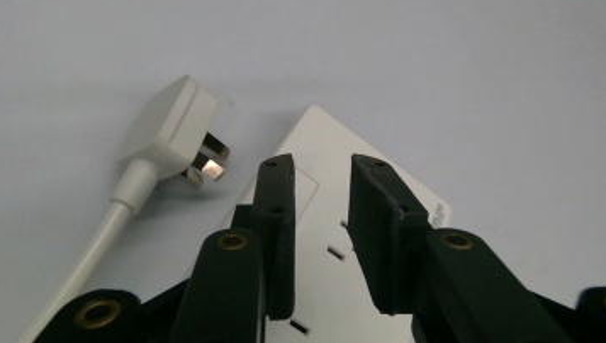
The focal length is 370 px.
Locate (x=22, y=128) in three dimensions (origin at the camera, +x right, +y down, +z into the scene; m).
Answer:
(-0.109, -0.017, 0.141)

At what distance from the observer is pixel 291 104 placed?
7.63 inches

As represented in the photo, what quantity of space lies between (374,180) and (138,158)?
0.277 ft

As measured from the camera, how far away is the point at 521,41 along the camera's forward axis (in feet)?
0.998

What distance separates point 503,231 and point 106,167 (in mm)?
211

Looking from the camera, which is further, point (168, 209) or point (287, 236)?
point (168, 209)

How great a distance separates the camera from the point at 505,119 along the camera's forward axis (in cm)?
25.5

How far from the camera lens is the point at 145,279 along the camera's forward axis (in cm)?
13.8

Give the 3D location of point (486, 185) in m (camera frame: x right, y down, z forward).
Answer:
(0.111, 0.009, 0.224)

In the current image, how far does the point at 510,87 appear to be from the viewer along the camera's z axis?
0.894 feet

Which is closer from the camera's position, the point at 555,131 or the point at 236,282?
the point at 236,282

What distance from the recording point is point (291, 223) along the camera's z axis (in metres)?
0.080

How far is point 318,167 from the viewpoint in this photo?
0.508 feet

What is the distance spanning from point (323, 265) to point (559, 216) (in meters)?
0.188

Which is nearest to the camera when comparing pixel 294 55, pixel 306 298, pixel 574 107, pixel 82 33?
pixel 306 298

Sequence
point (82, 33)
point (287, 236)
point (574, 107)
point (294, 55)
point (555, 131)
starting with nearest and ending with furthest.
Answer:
point (287, 236), point (82, 33), point (294, 55), point (555, 131), point (574, 107)

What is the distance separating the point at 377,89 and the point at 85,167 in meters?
0.159

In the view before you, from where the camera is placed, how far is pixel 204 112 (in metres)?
0.138

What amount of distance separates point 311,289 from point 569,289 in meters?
0.179

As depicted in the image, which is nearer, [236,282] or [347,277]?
[236,282]

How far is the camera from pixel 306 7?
0.225 meters

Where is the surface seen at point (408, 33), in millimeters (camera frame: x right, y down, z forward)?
(71, -93, 252)

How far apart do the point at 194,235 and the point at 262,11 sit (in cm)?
13.3
